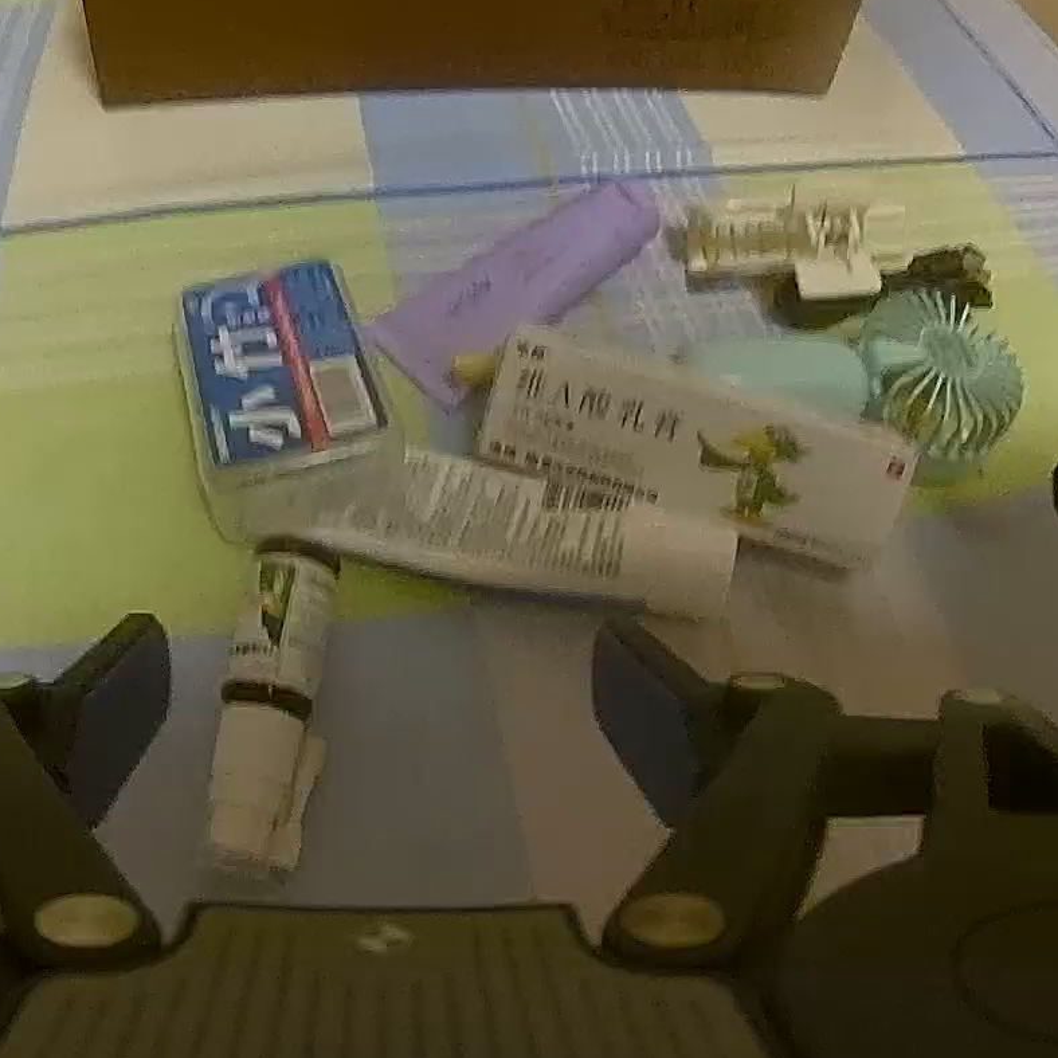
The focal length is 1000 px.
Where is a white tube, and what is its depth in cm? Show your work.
Position in the image: (449, 517)
Edges: (354, 495), (728, 581)
Span in the image = √((728 - 354)² + (581 - 495)²) = 384 px
Real span ≈ 10.8 cm
Distance from the camera = focal length · real span / span in the image = 1000 · 10.8 / 384 = 28.1 cm
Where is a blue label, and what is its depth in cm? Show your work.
Position in the image: (277, 360)
Edges: (195, 383), (357, 344)
Span in the image = √((357 - 195)² + (383 - 344)²) = 167 px
Real span ≈ 4.8 cm
Distance from the camera = focal length · real span / span in the image = 1000 · 4.8 / 167 = 28.7 cm
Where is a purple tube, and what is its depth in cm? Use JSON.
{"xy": [524, 281], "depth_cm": 33.7}
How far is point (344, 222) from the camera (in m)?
0.38
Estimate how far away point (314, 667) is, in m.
0.24
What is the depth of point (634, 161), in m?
0.40
